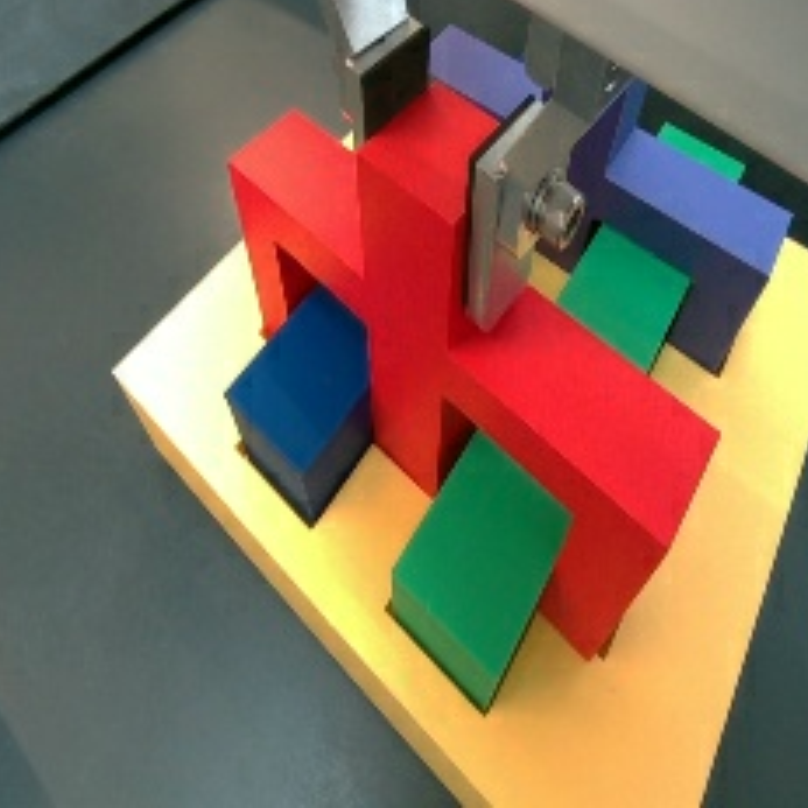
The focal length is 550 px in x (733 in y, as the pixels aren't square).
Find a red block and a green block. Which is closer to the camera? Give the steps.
Red block: pixel (617, 449), depth ≈ 12.7 cm
Green block: pixel (473, 571), depth ≈ 15.2 cm
Depths: 12.7 < 15.2
Closer: red block
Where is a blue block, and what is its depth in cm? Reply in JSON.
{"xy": [299, 407], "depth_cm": 17.7}
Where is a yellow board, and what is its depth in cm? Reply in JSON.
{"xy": [641, 725], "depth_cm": 16.3}
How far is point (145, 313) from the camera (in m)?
0.298
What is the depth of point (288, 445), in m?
0.172
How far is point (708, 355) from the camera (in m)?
0.217
